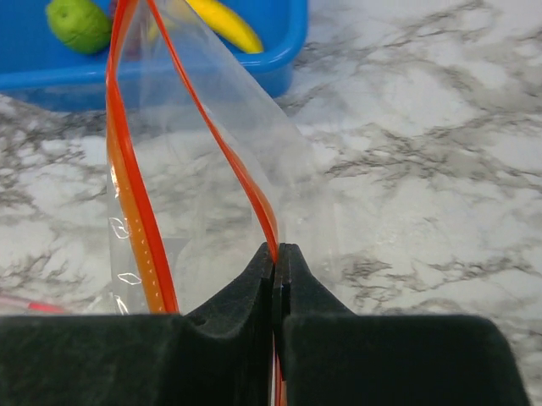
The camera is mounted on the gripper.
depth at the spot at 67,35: 45.6 cm.
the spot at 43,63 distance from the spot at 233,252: 36.0 cm.
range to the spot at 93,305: 45.1 cm.
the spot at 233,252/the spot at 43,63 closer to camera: The spot at 233,252.
